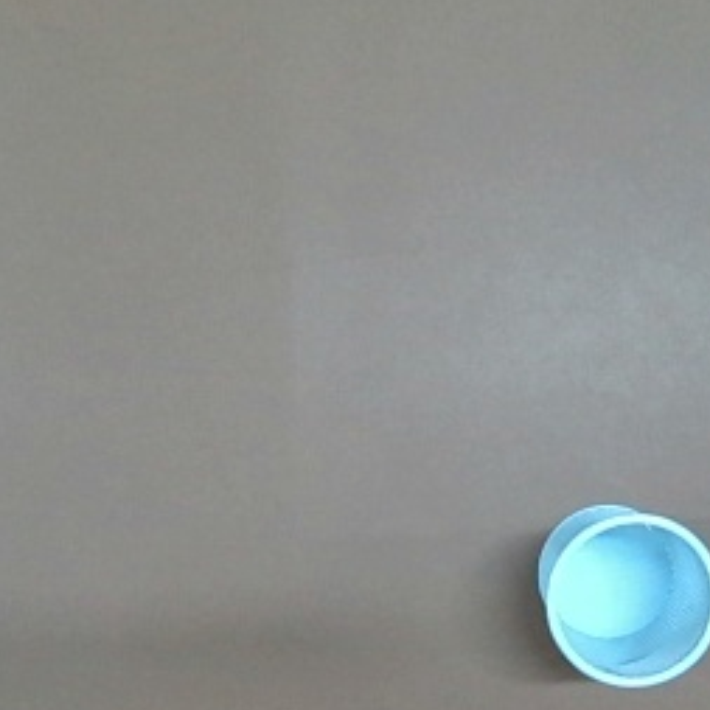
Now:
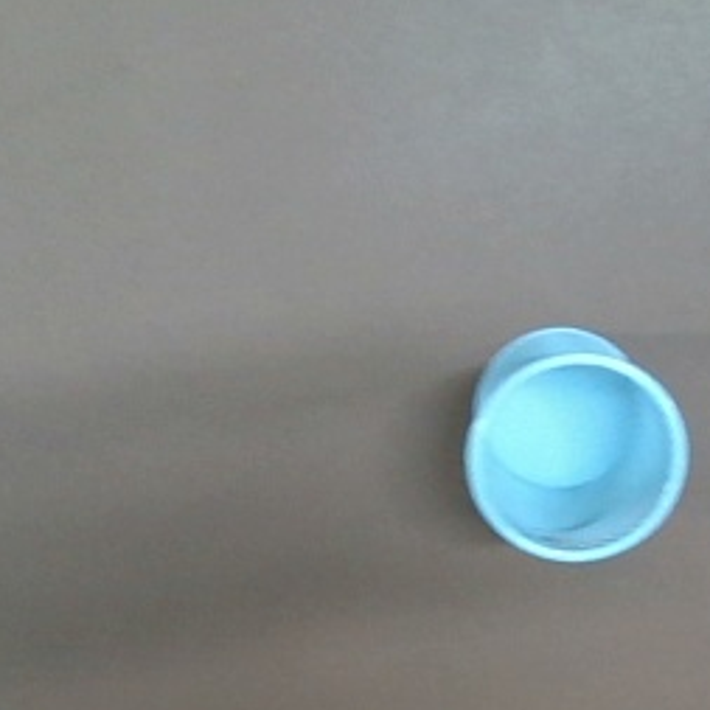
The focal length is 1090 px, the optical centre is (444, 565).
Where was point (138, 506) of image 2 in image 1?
[241, 618]
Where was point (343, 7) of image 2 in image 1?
[470, 242]
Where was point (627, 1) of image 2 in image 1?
[688, 263]
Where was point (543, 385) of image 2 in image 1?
[598, 550]
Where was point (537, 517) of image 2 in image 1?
[590, 653]
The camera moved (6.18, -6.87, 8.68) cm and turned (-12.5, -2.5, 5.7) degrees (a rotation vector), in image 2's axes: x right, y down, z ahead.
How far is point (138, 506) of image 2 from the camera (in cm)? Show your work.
Same point in image 1: (241, 618)
Lens distortion: small
Without the rotation = (241, 618) rotated by (12.5, 2.5, -5.7) degrees = (282, 397)
Disparity in x = 282 - 138 = 144 px
Pixels from centre = 282 - 444 = -162 px
Depth = (focal length × move right - pixels from centre × move ahead) / disparity = (1090 × 6.18 - (-162) × 8.68) / 144 = (6736.2 - (-1406.16)) / 144 = 8142.36 / 144 = 56.5 cm
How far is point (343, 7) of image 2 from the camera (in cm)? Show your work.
Same point in image 1: (470, 242)
Lens distortion: small
Without the rotation = (470, 242) rotated by (12.5, 2.5, -5.7) degrees = (475, -43)
Disparity in x = 475 - 343 = 132 px
Pixels from centre = 475 - 444 = 31 px
Depth = (focal length × move right - pixels from centre × move ahead) / disparity = (1090 × 6.18 - 31 × 8.68) / 132 = (6736.2 - 269.08) / 132 = 6467.12 / 132 = 49.0 cm
